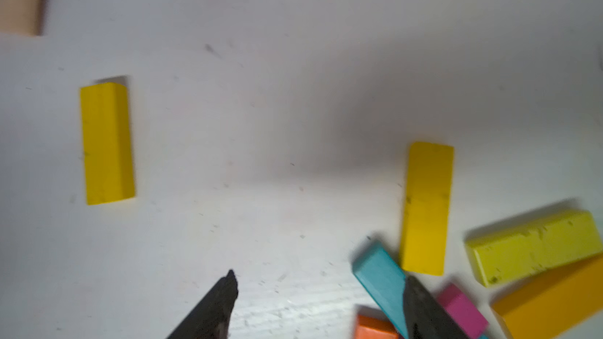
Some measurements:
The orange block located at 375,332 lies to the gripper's right.
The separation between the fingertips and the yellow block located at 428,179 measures 12.8 cm.
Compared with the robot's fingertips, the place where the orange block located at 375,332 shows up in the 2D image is lower.
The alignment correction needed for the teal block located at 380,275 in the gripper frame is 4.9 cm right and 6.9 cm down.
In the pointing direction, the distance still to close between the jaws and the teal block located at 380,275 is 6.1 cm.
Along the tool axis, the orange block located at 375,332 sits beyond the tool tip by 4.4 cm.
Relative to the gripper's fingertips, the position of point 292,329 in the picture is lower.
